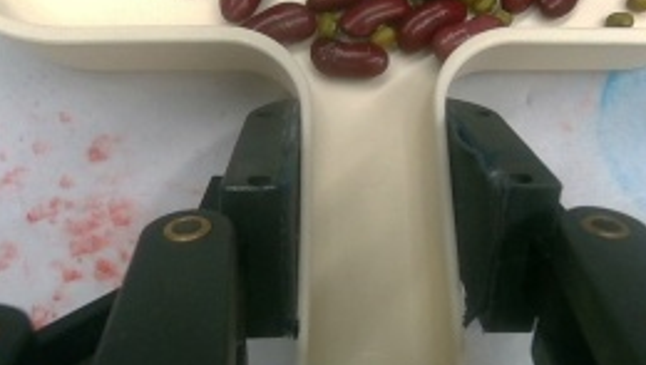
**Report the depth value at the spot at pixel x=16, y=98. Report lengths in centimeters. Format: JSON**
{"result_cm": 11.9}

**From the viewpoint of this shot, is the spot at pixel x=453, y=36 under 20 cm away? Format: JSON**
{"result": true}

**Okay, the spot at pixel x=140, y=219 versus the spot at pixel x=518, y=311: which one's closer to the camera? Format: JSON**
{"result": "spot at pixel x=518, y=311"}

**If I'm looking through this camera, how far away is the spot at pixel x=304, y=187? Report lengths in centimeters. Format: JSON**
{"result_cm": 9.5}

